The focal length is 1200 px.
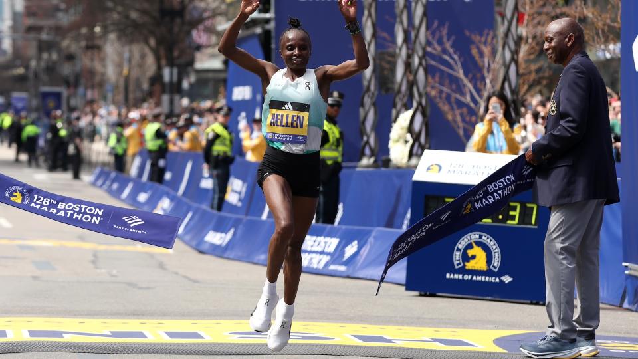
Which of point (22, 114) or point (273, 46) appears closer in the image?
point (273, 46)

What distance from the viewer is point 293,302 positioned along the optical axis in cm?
731

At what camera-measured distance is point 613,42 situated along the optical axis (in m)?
23.2

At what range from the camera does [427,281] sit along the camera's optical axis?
36.1 feet

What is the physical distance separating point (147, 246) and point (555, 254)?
32.5ft

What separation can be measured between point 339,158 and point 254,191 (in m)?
3.73

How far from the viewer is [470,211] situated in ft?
26.1

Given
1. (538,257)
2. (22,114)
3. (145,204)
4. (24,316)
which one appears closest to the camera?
(24,316)

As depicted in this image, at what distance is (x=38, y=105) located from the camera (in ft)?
260

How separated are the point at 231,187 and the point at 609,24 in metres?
7.54

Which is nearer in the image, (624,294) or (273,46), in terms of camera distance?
(624,294)

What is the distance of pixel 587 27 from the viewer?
78.4ft

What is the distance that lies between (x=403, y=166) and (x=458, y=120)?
480 centimetres

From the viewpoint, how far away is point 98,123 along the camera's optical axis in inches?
2596

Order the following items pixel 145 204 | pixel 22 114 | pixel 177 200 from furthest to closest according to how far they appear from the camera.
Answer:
pixel 22 114
pixel 145 204
pixel 177 200

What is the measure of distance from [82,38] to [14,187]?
42396 mm

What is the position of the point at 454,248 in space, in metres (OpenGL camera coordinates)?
(1.23, -0.63, -10.92)

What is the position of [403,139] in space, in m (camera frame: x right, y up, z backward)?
(1.29, 0.62, -18.39)

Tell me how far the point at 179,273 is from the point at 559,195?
662 centimetres

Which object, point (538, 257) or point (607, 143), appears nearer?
point (607, 143)

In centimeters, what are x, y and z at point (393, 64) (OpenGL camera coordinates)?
(150, 231, -2405)

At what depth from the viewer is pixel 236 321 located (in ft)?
29.3

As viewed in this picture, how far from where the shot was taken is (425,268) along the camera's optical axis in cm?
1098
